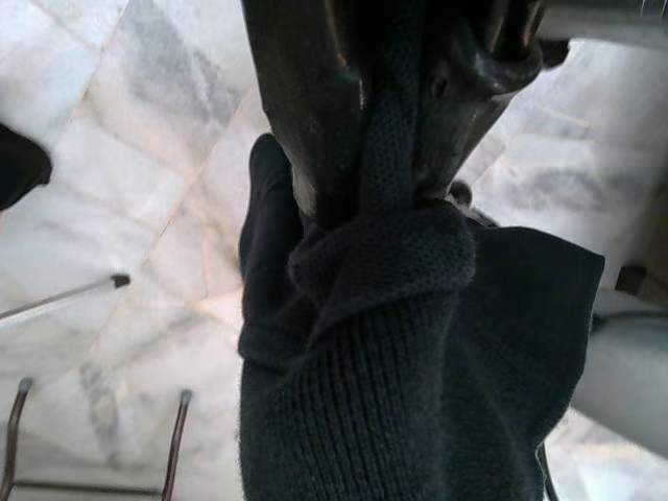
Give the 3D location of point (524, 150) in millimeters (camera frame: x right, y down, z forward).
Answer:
(361, -204, 797)

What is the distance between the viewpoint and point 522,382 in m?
0.118

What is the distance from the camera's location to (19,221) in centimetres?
85.5

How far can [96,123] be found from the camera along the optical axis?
0.779 metres

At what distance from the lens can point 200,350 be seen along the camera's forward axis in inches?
38.59

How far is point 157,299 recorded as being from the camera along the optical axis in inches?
36.40

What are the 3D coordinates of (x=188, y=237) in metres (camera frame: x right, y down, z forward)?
(-0.305, -0.042, 0.869)

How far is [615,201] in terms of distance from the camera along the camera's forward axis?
849 millimetres

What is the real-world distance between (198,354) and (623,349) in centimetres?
90.8

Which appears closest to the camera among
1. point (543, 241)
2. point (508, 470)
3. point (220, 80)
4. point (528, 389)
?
point (508, 470)

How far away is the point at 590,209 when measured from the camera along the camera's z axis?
852mm

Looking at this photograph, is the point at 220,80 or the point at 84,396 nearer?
the point at 220,80

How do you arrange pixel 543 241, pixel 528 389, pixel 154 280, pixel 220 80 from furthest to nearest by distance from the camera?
1. pixel 154 280
2. pixel 220 80
3. pixel 543 241
4. pixel 528 389

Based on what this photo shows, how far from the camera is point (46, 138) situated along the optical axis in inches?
31.13

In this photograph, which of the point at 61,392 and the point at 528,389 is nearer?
the point at 528,389

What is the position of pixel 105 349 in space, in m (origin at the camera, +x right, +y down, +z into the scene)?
(-0.537, 0.214, 0.973)

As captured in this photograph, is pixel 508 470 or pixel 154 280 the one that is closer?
pixel 508 470

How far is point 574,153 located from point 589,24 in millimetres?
558

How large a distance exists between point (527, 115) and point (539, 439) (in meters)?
0.787

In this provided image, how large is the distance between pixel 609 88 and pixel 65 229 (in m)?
1.092

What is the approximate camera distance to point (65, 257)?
0.885 metres

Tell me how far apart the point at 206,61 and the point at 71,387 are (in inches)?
32.89

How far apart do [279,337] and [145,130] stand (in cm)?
81.9
